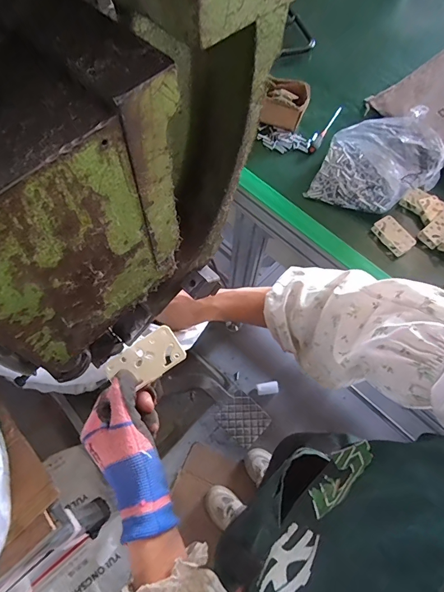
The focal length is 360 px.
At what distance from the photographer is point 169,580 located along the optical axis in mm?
292

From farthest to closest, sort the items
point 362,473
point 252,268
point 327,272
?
point 252,268 > point 327,272 > point 362,473

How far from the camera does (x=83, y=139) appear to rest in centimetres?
11.5

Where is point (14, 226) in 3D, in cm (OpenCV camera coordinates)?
(-6.6, -2.2, 11.6)

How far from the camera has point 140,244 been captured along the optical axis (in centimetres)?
18.2

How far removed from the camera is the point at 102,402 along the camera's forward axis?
1.193 feet

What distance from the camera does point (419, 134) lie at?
726 millimetres

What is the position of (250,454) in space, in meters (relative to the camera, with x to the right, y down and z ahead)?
(0.101, 0.552, 1.271)

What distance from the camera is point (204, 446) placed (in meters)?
1.327

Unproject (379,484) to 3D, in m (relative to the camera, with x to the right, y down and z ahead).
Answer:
(0.113, 0.135, 0.262)

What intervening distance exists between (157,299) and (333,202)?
58.5 centimetres

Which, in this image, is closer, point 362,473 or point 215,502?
point 362,473

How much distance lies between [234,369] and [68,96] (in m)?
1.387

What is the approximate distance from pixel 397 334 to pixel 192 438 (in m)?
1.170

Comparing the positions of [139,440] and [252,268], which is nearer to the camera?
[139,440]

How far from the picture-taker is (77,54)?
12.0 centimetres

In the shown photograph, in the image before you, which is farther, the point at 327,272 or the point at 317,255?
the point at 317,255

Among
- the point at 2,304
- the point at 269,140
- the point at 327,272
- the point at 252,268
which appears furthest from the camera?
the point at 252,268

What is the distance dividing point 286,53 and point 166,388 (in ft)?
3.572

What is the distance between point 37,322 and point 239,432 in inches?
45.79

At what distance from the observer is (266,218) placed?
78.7 centimetres

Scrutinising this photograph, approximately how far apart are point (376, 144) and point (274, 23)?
721 mm

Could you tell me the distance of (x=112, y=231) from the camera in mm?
157
